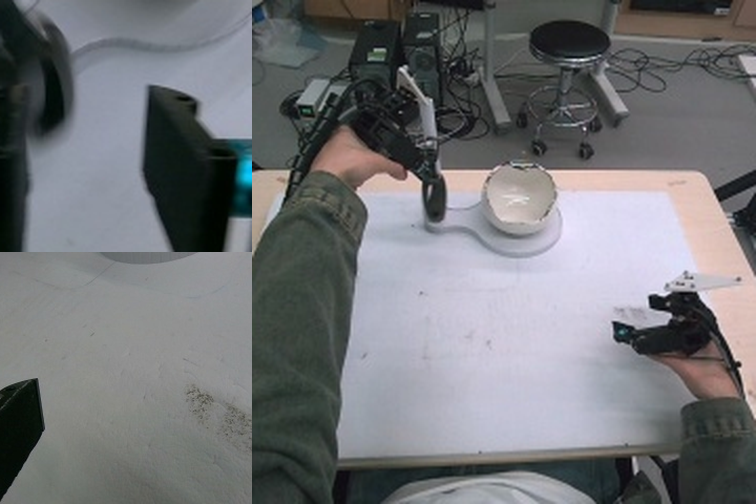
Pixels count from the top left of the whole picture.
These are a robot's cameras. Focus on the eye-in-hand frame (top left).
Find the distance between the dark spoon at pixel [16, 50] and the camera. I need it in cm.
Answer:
Roughly 20.0 centimetres.
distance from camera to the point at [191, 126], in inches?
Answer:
Roughly 3.8 inches.
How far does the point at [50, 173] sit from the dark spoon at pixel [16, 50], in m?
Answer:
Roughly 0.109 metres.
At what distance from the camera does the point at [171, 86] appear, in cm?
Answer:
Roughly 30.8 centimetres.
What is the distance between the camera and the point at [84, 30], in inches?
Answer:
Roughly 11.3 inches.
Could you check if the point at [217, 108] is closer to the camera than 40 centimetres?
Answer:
Yes.
